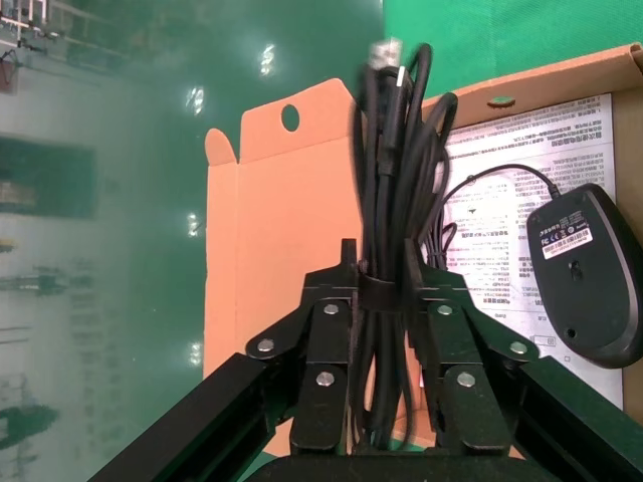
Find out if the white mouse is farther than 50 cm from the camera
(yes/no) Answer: I can't spot any white mouse.
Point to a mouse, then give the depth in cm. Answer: [594, 272], 24.2 cm
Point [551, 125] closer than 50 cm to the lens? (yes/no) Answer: Yes.
